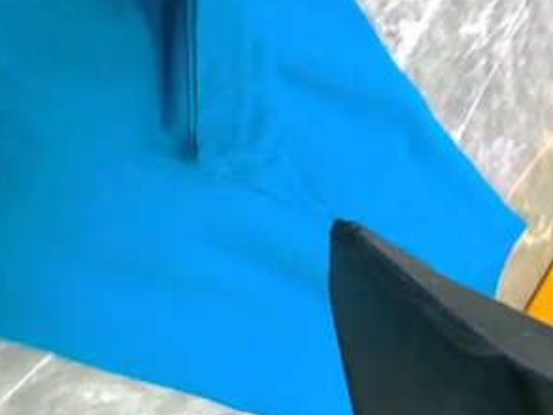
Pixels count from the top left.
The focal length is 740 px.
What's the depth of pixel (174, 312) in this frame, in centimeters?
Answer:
34.4 cm
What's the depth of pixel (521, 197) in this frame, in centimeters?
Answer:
65.4 cm
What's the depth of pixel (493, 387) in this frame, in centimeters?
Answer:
8.3 cm
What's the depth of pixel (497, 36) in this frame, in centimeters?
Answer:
50.0 cm
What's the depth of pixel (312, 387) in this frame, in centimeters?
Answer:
48.3 cm
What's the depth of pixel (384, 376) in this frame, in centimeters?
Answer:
11.9 cm
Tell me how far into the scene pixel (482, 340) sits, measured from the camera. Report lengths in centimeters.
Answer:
9.2 cm
